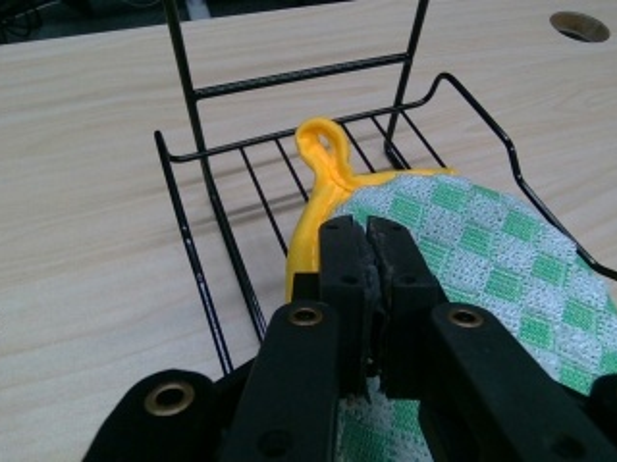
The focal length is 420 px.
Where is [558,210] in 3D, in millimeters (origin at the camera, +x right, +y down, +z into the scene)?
(140, -11, 228)

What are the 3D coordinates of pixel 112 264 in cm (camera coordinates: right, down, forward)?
(-9.2, 1.6, 20.1)

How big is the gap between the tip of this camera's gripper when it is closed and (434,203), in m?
0.046

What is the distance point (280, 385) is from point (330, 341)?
0.012 m

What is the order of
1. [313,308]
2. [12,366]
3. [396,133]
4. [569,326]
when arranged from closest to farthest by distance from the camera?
[313,308], [569,326], [12,366], [396,133]

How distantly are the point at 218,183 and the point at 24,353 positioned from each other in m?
0.117

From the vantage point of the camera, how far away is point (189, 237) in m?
0.146

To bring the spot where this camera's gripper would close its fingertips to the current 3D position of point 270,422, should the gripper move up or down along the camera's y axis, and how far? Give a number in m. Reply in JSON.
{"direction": "down", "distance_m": 0.016}

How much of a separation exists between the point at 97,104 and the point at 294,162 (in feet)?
0.428

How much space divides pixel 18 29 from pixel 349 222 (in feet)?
5.492

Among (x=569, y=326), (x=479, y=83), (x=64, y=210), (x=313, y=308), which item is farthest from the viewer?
(x=479, y=83)

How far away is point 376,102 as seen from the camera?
0.275 m

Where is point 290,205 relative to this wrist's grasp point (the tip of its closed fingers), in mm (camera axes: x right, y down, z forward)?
(-23, -21, 112)

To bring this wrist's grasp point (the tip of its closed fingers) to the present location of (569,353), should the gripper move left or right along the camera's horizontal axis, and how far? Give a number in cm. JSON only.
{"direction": "right", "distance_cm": 6.4}

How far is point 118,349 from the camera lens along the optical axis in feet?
0.582

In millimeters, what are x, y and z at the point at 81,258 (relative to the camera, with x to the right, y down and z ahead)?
(-107, 13, 202)

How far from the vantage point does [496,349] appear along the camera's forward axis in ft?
0.209

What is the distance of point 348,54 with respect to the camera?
1.003ft

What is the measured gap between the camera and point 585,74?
305mm

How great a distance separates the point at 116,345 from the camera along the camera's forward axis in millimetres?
178

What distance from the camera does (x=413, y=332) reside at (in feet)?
0.264

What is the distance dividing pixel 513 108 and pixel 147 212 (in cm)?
24.1

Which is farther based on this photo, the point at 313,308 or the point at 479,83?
the point at 479,83

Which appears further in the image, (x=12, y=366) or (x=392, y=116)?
(x=392, y=116)

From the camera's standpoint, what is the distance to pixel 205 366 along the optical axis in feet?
0.573

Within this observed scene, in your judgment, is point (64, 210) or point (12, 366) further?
point (64, 210)

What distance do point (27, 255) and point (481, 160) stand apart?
0.810 ft
